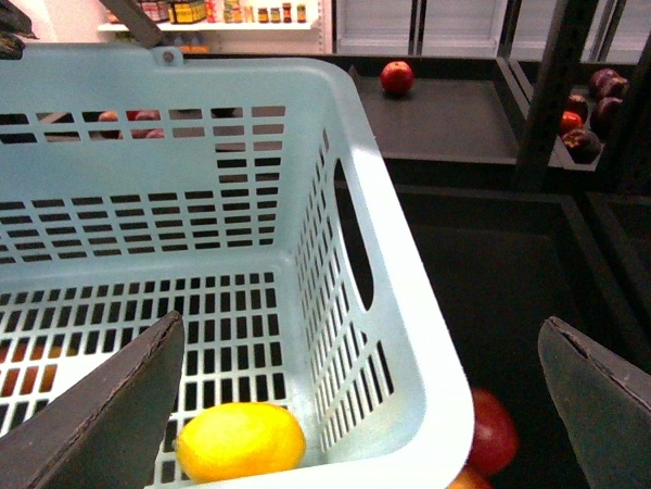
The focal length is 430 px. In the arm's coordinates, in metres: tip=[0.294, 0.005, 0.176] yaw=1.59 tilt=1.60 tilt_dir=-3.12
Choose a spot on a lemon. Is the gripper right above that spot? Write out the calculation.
Lemon: at (240, 441)
Going straight down, the gripper lands at: (358, 481)
Error right in the picture ≈ -0.064 m
Error up in the picture ≈ 0.089 m
Picture right, in the arm's axes = (cos(yaw), sin(yaw)) = (cos(1.59), sin(1.59)) = (-0.019, 1.000)
Picture up, in the arm's axes = (-sin(yaw), cos(yaw)) = (-1.000, -0.019)
Move = error right × picture right + error up × picture up = -0.064 × (-0.019, 1.000) + 0.089 × (-1.000, -0.019) = (-0.088, -0.066) m
New position = tip + move = (0.294, 0.005) + (-0.088, -0.066) = (0.206, -0.061) m
Length of the move = √((-0.088)² + (-0.066)²) = 0.110 m
Lined up (within 0.02 m)? 0.110 ≥ 0.02, so no
